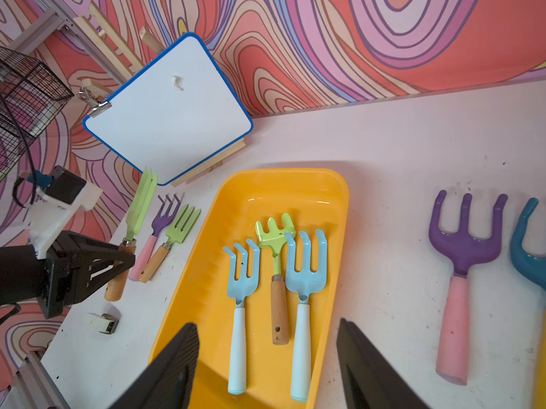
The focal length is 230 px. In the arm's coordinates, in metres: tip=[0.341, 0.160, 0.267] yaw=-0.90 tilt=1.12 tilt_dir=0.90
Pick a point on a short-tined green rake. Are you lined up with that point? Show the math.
Short-tined green rake: at (275, 234)
Where the gripper would land, going straight down: (356, 362)
Error right in the image: about -0.102 m
Error up in the image: about 0.178 m
Image right, in the arm's axes = (cos(yaw), sin(yaw)) = (cos(-0.90), sin(-0.90)) = (0.622, -0.783)
Image up, in the arm's axes = (-sin(yaw), cos(yaw)) = (0.783, 0.622)
Move = error right * image right + error up * image up = -0.102 * (0.622, -0.783) + 0.178 * (0.783, 0.622) = (0.076, 0.191) m
Target = tip + move = (0.341, 0.160) + (0.076, 0.191) = (0.417, 0.351) m
Length of the move = sqrt(0.076^2 + 0.191^2) = 0.206 m
Lined up (within 0.02 m)? 0.206 >= 0.02, so no
